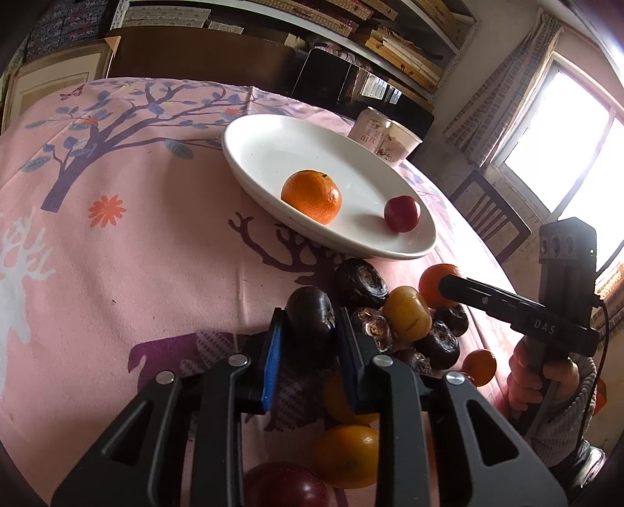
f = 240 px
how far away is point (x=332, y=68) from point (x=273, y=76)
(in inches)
10.8
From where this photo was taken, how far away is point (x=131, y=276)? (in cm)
11.1
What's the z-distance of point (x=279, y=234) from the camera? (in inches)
7.3
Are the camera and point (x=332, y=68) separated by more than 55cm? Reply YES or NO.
YES
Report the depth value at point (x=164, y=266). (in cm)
12.6
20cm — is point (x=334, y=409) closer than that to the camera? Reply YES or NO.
YES
